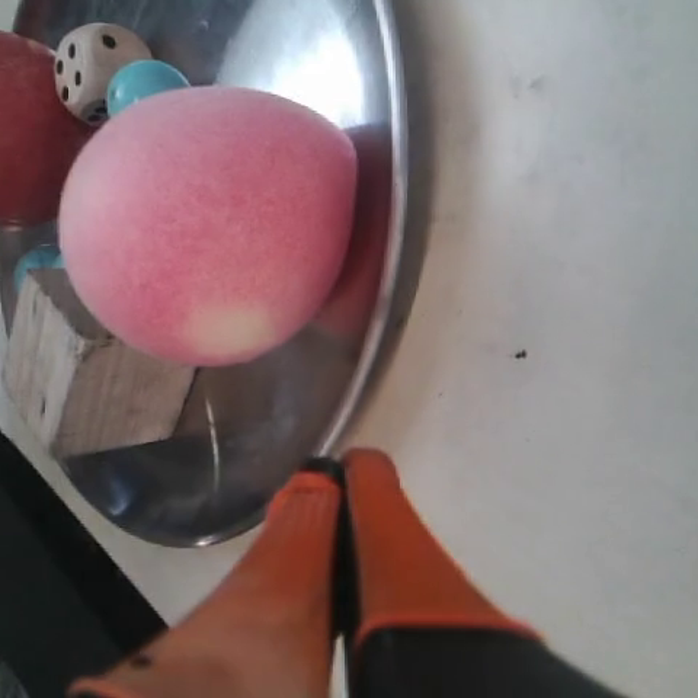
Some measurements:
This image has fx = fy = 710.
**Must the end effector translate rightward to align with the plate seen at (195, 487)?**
Nope.

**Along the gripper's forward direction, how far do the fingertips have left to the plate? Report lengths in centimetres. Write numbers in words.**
Fourteen centimetres.

